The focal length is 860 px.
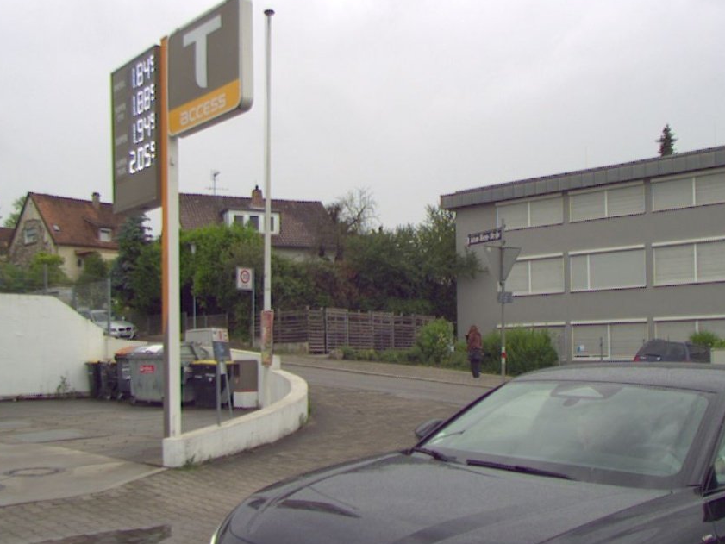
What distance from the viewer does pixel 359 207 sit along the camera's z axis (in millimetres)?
47753

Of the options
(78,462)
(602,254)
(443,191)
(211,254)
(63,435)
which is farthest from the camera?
(443,191)

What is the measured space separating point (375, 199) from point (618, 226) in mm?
13408

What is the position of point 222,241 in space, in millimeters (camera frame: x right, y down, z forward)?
(-6181, -1269, 37747)

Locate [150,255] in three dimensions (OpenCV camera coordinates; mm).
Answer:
(-10050, -720, 40440)

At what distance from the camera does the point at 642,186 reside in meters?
39.4

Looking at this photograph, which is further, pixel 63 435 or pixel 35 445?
pixel 63 435

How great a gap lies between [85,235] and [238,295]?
127 ft

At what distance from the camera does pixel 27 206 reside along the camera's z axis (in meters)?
72.1

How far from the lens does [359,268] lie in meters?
43.2

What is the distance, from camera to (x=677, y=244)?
3814 centimetres

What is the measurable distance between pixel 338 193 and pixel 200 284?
1136 centimetres

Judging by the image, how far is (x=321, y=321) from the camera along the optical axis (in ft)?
116

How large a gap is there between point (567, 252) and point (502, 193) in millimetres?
4458

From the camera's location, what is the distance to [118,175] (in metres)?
11.5

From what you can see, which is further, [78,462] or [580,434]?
[78,462]

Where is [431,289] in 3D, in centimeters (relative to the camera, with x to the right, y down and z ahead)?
(371, 91, 4625)

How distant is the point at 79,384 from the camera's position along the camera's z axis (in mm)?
24328

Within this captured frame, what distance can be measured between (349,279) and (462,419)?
1494 inches

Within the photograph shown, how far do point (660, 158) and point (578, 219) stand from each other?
173 inches

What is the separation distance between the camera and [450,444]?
15.2 feet

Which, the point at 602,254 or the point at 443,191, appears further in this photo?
the point at 443,191

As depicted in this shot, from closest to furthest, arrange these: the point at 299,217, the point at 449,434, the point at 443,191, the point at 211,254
the point at 449,434 < the point at 211,254 < the point at 443,191 < the point at 299,217
